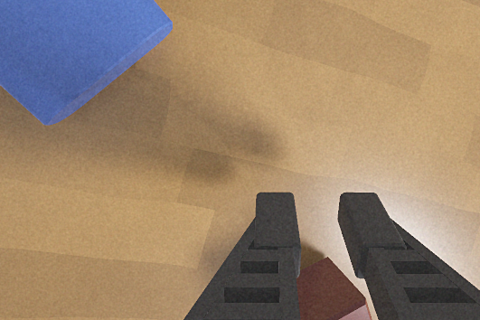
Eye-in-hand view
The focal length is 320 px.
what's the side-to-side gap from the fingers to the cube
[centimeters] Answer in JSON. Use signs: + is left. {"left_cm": -0.5}
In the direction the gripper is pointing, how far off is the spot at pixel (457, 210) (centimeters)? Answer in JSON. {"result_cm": 3.3}
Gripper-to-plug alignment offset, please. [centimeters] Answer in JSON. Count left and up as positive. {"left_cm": 6.0, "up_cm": 5.2}
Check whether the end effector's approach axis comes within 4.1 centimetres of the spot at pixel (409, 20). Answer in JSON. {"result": false}
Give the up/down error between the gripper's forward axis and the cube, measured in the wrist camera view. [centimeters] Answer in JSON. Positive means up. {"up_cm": -2.9}
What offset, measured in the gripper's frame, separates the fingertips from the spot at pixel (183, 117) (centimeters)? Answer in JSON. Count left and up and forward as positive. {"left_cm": 4.0, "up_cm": 2.3, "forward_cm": 1.5}
